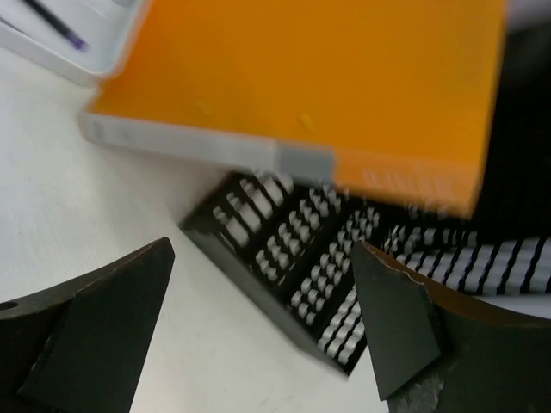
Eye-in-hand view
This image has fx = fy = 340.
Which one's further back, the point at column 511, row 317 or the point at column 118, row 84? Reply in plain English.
It's the point at column 118, row 84.

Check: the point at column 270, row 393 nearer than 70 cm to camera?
Yes.

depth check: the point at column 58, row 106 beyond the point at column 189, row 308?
No.

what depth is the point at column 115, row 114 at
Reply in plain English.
It's about 29.1 cm away.

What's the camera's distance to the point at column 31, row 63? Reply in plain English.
28.3 cm or so.

